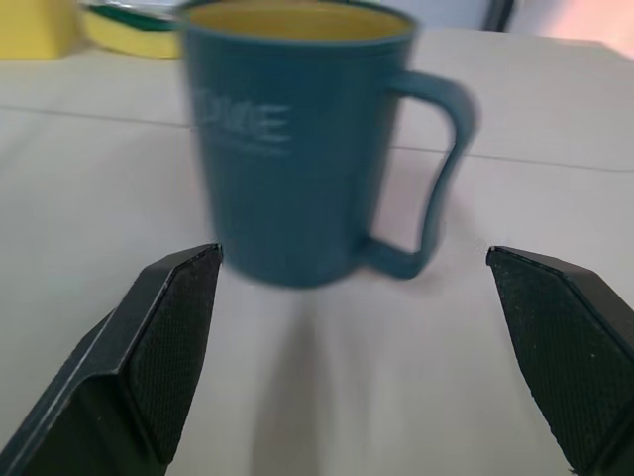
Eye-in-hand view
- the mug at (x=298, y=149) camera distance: 12 cm
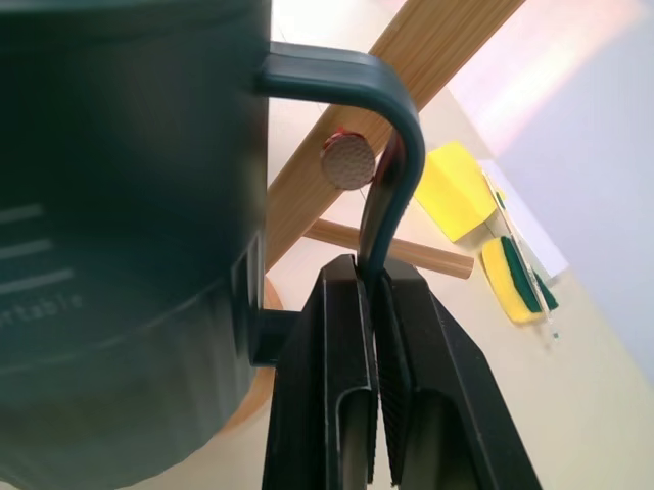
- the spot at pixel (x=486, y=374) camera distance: 6 cm
